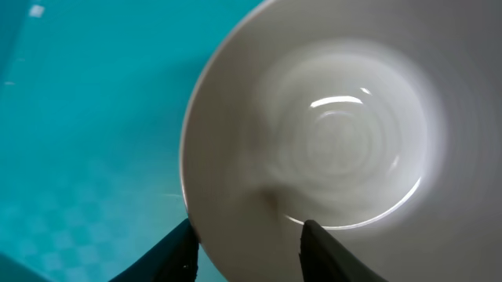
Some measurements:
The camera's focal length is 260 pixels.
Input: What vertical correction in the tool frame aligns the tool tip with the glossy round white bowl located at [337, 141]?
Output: up: 2.2 cm
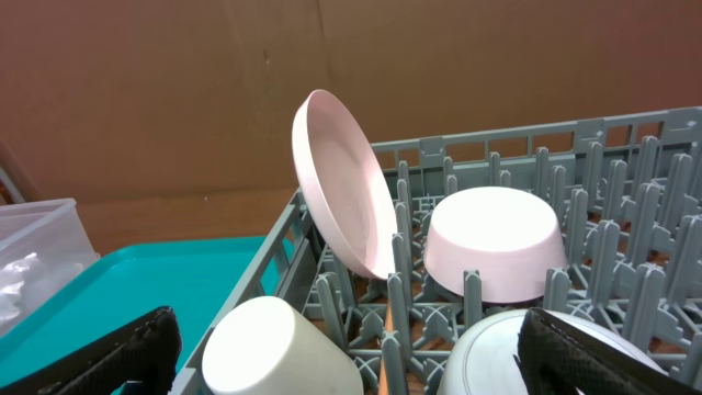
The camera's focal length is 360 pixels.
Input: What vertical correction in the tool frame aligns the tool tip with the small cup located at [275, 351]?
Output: down: 7.2 cm
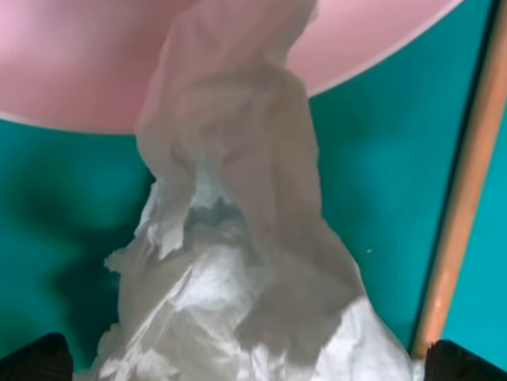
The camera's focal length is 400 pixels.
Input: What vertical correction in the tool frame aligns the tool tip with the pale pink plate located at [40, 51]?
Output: up: 6.6 cm
